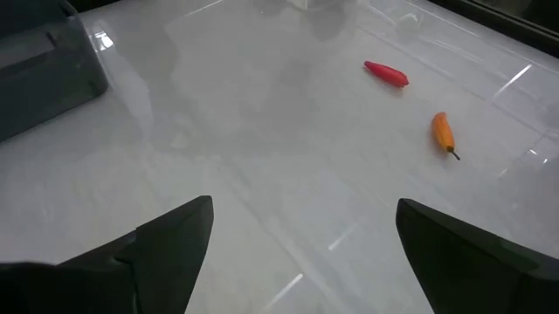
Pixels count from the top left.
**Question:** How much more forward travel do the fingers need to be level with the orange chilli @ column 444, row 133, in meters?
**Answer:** About 0.171 m along the axis.

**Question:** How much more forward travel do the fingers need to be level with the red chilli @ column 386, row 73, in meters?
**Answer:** About 0.244 m along the axis.

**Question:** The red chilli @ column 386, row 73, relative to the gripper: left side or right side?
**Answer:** Right, no doubt.

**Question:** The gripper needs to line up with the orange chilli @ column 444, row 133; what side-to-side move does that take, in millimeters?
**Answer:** Maybe 148 mm to the right.

